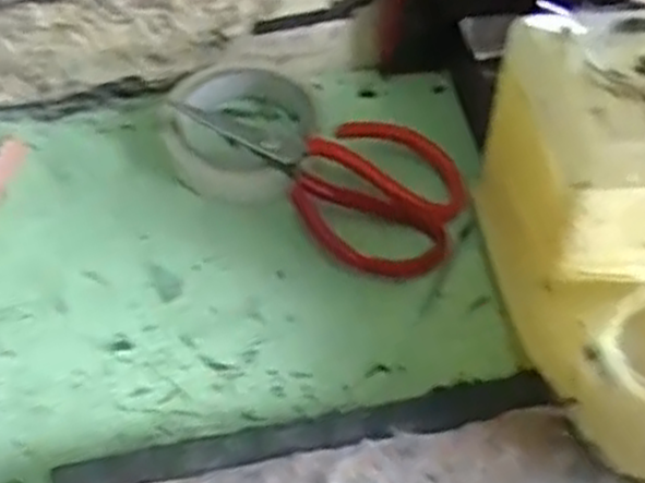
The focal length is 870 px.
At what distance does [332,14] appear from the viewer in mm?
540

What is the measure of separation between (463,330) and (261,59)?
0.717 ft

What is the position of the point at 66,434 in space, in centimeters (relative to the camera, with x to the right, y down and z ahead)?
(-12.5, 9.4, 41.4)

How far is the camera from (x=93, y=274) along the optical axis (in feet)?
1.565

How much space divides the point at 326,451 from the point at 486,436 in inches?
2.88

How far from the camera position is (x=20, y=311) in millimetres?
460

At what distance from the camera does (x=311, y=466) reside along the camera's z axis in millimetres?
378

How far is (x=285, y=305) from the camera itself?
0.466 metres

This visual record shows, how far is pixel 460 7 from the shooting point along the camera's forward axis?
0.570 meters

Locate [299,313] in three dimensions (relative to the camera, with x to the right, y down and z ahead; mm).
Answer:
(-12, 39, 463)

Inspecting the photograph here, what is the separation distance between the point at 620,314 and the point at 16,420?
288 millimetres

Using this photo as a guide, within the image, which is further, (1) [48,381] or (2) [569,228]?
(1) [48,381]

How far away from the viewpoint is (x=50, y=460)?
405 millimetres

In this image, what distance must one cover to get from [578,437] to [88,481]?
219 mm

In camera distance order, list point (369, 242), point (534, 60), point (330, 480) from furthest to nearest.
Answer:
point (369, 242), point (534, 60), point (330, 480)

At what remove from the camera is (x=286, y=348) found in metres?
0.451

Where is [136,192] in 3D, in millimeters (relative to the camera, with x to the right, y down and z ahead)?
(-110, -29, 511)

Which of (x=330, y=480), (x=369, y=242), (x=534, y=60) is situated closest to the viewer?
(x=330, y=480)

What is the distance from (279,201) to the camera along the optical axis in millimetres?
503

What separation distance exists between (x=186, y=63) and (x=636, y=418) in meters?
0.337

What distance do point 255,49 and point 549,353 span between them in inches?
10.69

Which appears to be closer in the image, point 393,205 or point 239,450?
point 239,450

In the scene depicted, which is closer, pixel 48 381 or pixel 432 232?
pixel 48 381
